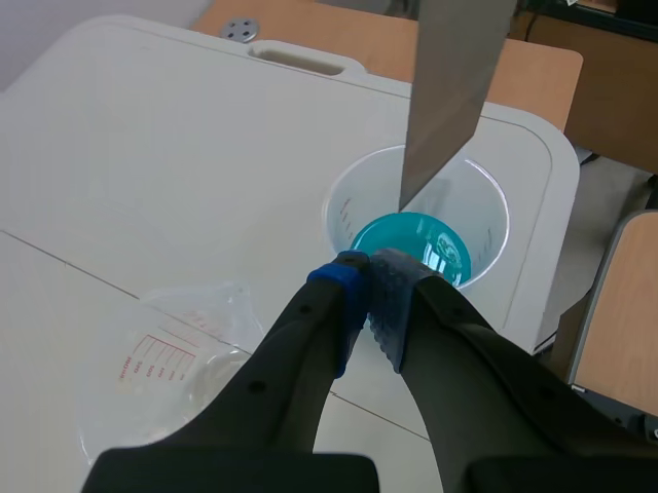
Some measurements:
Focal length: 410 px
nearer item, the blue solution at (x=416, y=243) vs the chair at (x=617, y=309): the blue solution
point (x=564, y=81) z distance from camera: 62.9 centimetres
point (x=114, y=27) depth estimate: 44.5 centimetres
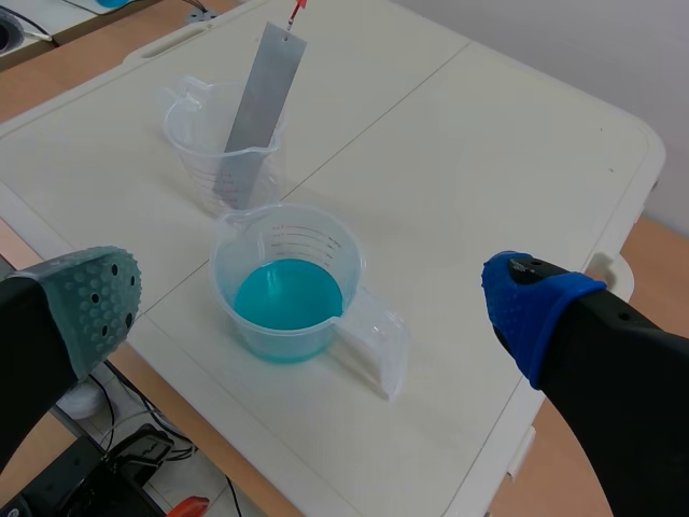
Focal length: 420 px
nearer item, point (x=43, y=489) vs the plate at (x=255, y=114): the plate at (x=255, y=114)
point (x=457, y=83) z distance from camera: 50.1 centimetres
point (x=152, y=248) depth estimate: 35.3 centimetres
